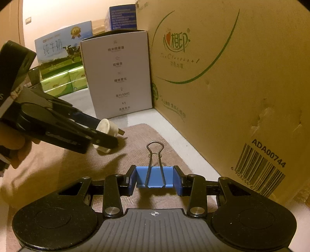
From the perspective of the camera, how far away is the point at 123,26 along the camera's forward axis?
311 millimetres

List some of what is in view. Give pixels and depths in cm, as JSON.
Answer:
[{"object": "blue metal binder clip", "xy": [154, 177], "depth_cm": 13.1}]

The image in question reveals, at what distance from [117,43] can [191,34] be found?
15.9 cm

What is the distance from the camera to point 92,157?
0.218m

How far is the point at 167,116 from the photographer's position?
0.280m

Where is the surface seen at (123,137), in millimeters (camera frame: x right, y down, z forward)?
(-56, 6, 255)

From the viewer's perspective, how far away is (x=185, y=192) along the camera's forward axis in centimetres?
9.4

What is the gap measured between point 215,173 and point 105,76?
257 millimetres

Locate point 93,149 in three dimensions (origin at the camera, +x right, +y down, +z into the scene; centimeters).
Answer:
(-10.5, 2.6, 23.3)

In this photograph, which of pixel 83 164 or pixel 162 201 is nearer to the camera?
pixel 162 201

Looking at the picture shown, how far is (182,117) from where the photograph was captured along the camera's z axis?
22.6 centimetres

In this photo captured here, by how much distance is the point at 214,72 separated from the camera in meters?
0.129

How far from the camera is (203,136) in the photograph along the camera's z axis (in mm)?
187

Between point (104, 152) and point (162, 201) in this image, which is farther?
point (104, 152)

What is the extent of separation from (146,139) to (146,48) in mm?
181

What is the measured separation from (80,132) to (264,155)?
178 mm

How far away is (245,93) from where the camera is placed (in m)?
0.104

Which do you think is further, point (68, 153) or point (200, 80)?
point (68, 153)
